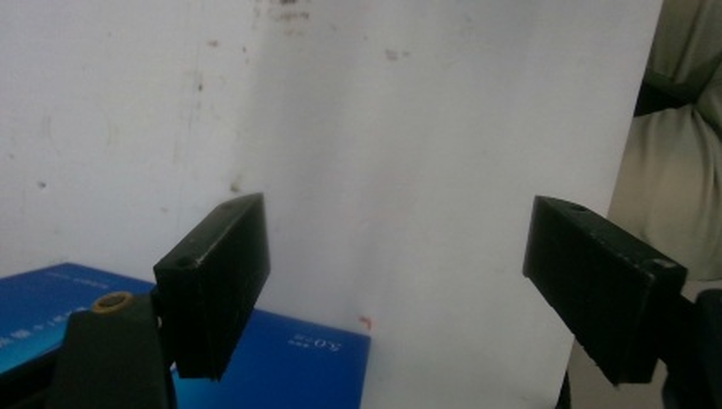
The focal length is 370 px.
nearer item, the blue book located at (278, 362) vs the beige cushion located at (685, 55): the blue book
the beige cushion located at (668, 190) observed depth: 34.1cm
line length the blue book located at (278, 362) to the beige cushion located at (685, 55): 47.6cm
